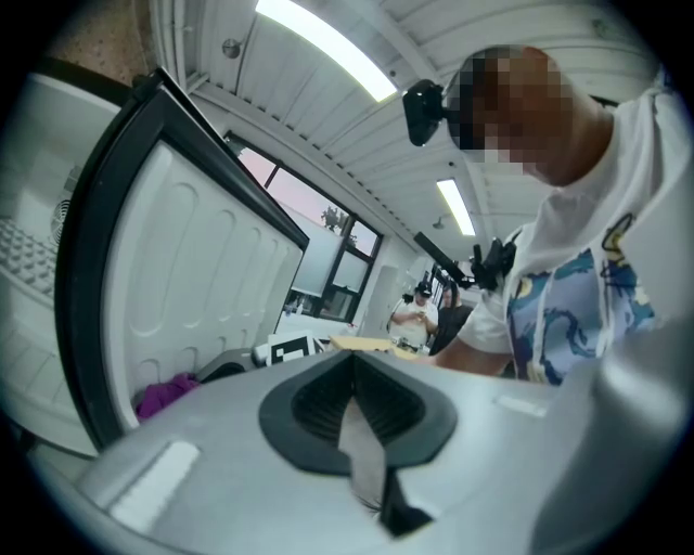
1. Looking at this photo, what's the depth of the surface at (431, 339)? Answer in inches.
Around 60.4 inches.
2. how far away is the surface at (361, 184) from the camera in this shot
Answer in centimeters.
250.0 centimeters.
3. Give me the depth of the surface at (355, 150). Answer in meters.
1.803 meters.
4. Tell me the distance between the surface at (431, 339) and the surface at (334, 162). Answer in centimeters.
Somewhere around 264.3 centimeters.
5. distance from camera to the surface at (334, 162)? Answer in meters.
It's about 2.164 meters away.
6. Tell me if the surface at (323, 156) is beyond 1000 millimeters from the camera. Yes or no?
Yes
